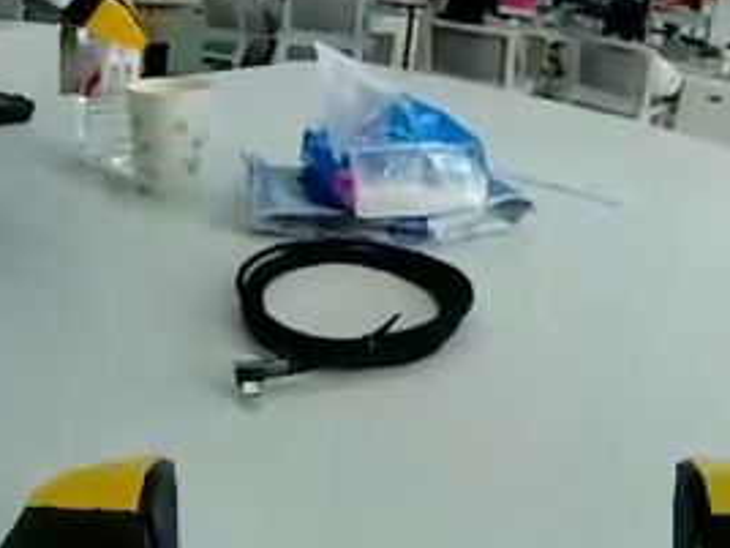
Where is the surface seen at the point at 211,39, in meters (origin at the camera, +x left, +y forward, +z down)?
(1.173, 3.933, -1.714)

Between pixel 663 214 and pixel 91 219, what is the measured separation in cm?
51.4

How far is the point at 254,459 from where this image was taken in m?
0.212

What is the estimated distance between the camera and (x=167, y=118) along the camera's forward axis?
1.356ft

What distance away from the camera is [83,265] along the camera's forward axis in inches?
12.84

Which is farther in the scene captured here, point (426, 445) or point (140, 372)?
point (140, 372)

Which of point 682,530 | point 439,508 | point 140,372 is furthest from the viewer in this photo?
point 140,372

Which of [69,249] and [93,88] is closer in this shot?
[69,249]

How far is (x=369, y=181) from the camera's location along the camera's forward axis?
14.69 inches

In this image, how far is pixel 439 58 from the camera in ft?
8.790

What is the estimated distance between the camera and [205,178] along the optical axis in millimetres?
481

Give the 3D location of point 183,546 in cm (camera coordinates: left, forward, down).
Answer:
(6.1, 17.2, 9.2)

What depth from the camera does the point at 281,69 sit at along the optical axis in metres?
1.072

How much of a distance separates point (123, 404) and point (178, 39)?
179.40 inches

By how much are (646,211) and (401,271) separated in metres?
0.315

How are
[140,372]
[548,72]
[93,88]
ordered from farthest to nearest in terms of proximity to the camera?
[548,72] > [93,88] > [140,372]

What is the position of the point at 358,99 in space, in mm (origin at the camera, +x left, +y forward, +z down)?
(6, 423, -132)

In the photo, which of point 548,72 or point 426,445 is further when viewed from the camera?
point 548,72

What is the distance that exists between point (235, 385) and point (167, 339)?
5.0 centimetres

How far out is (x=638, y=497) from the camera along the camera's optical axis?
7.95 inches

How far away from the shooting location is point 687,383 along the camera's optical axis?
0.890 ft

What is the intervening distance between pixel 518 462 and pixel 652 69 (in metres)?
2.972

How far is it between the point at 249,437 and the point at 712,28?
6.205 m
